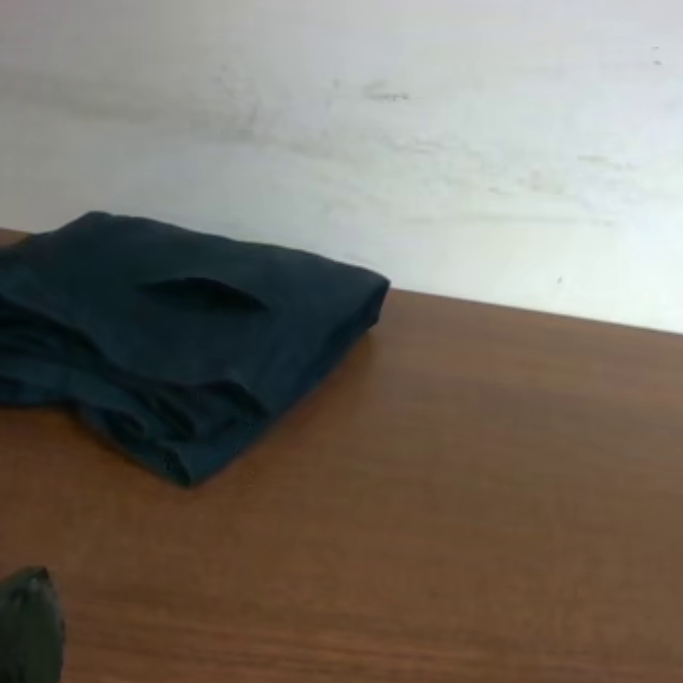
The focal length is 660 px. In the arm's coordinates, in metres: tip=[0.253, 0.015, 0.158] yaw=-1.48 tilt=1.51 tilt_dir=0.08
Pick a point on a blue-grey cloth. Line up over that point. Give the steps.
Blue-grey cloth: pixel (169, 327)
Spot straight below the gripper: below the image
Error right in the image ≈ -0.123 m
Error up in the image ≈ 0.318 m
Image right, in the arm's axes = (cos(yaw), sin(yaw)) = (cos(-1.48), sin(-1.48)) = (0.091, -0.996)
Image up, in the arm's axes = (-sin(yaw), cos(yaw)) = (0.996, 0.091)
Move = error right × image right + error up × image up = -0.123 × (0.091, -0.996) + 0.318 × (0.996, 0.091) = (0.306, 0.151) m
Goal = tip + move = (0.253, 0.015) + (0.306, 0.151) = (0.559, 0.166) m
Distance to move = √(0.306² + 0.151²) = 0.341 m
Already lined up (within 0.02 m)? 0.341 ≥ 0.02, so no
